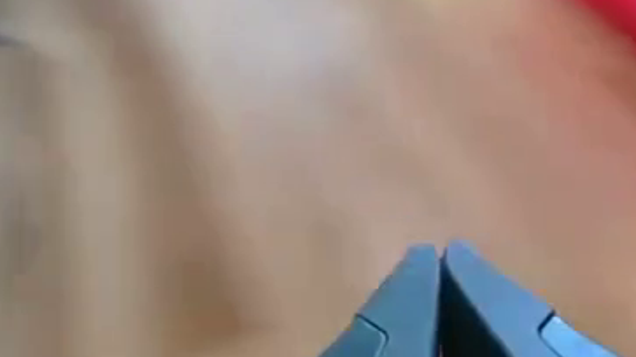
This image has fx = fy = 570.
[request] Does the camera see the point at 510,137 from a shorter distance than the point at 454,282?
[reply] no
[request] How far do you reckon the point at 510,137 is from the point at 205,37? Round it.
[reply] 18 cm
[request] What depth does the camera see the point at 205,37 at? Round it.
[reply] 32 cm
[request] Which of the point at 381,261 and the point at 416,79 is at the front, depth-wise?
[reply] the point at 381,261
